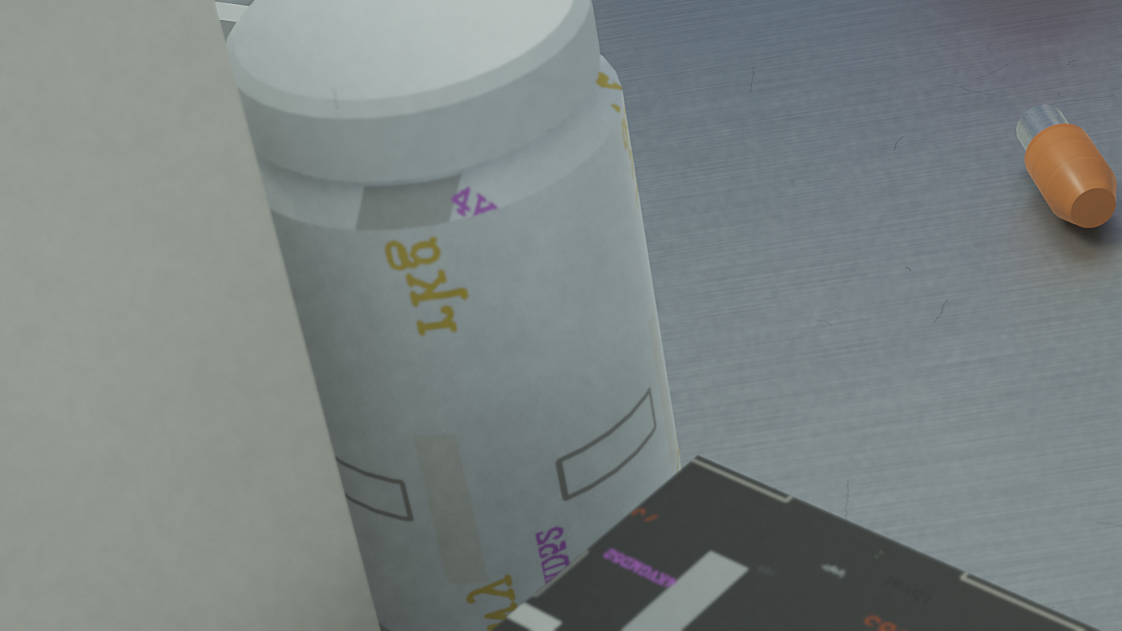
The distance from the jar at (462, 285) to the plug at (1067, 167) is 19.0 centimeters.
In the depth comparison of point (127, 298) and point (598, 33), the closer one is point (127, 298).
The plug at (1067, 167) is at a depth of 50.4 centimeters.
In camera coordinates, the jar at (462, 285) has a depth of 36.0 centimeters.
